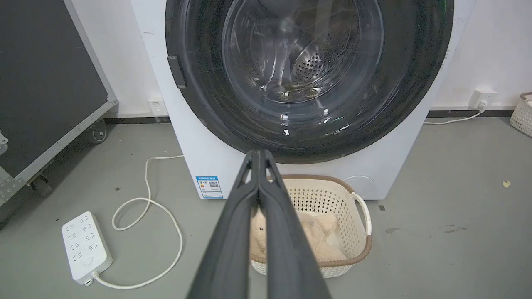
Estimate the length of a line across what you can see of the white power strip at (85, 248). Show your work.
Actual span ≈ 11.0 cm
Opposite edges: (67, 256), (105, 241)
Span in pixels = √((105 - 67)² + (256 - 241)²) = 41 px
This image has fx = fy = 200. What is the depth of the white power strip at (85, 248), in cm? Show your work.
Distance from the camera = focal length × actual span / span in pixels = 200 × 11.0 / 41 = 53.7 cm
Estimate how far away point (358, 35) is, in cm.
39.1
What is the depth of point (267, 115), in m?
0.487
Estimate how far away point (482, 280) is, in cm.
47.1
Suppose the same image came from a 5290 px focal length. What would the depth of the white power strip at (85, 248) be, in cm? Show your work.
Distance from the camera = focal length × actual span / span in pixels = 5290 × 11.0 / 41 = 1419.3 cm
